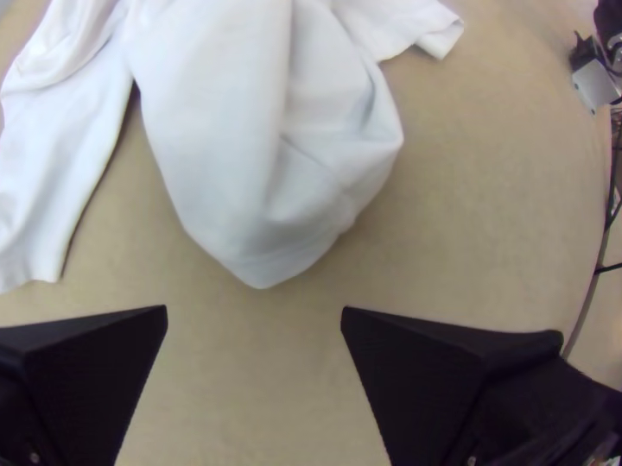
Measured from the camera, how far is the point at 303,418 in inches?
6.56

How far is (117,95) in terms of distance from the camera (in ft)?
0.526

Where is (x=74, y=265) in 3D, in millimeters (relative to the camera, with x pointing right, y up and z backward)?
(-157, -22, -154)

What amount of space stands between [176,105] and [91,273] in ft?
0.423

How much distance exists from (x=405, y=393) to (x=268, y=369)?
0.380 feet

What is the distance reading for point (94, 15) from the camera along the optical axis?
0.521ft

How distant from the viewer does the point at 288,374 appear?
16.7 centimetres

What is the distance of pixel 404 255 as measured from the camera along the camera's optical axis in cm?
17.7

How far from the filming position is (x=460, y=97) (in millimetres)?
187

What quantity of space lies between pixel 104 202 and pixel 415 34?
26.0 cm

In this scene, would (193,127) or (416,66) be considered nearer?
(193,127)

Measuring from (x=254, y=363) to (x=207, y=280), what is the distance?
0.191ft

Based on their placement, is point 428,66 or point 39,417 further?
point 428,66

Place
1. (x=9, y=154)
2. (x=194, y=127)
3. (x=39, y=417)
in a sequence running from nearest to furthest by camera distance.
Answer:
1. (x=39, y=417)
2. (x=194, y=127)
3. (x=9, y=154)

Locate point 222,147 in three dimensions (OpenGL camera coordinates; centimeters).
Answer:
(-3.3, 3.3, -10.8)

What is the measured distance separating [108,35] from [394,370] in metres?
0.283

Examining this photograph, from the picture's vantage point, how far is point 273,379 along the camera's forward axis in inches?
6.52

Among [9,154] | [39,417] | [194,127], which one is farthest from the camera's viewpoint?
[9,154]

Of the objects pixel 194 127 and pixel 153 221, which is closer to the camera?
pixel 194 127

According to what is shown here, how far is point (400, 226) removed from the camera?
0.177m

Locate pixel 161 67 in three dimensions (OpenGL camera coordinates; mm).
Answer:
(-66, 79, -111)

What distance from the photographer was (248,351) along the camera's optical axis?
16.5cm

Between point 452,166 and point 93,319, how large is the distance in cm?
20.8
